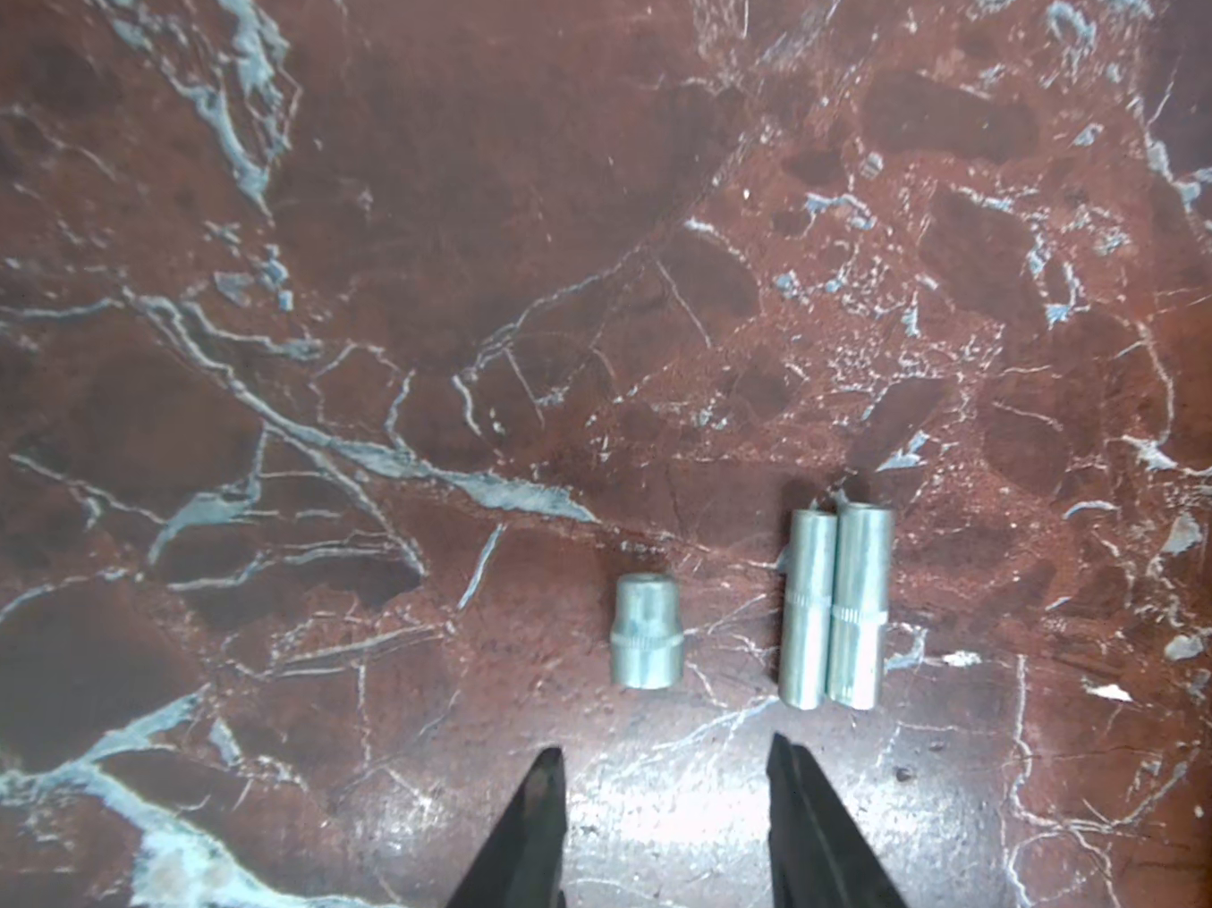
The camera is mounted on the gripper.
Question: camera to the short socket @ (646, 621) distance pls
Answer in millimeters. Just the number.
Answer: 142

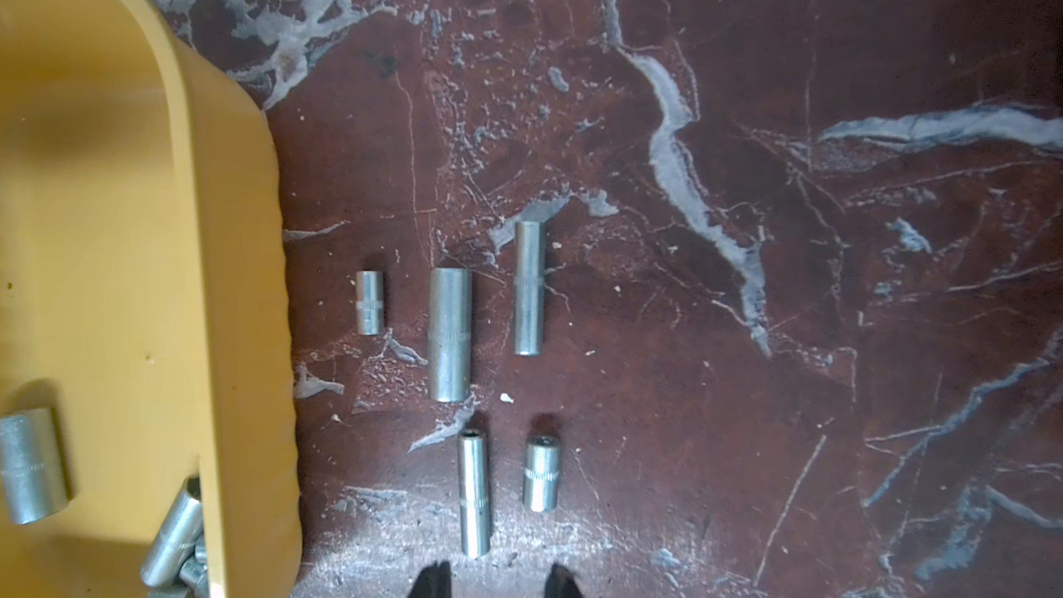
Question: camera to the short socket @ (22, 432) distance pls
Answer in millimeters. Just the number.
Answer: 206

